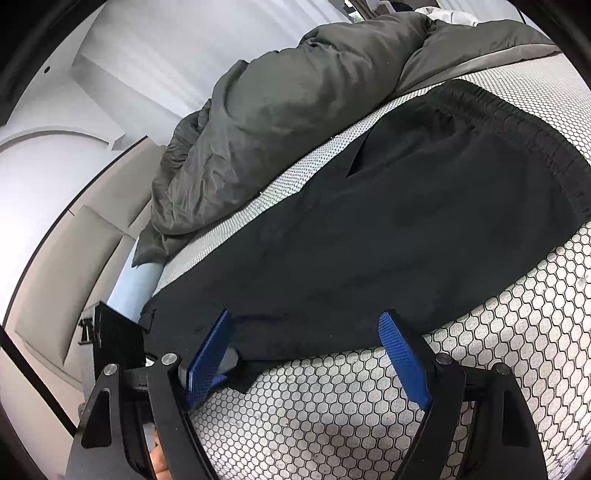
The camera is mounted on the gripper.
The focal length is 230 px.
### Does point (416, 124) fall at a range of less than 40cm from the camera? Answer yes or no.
Yes.

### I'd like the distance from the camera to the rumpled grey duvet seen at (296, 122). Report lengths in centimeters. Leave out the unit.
40.5

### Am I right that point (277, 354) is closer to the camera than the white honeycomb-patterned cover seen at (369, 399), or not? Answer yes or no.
No.

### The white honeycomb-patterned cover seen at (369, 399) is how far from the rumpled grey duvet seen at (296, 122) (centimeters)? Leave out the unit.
46.5

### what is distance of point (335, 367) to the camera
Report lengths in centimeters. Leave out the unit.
18.3

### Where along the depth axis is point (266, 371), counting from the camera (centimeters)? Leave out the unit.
22.4

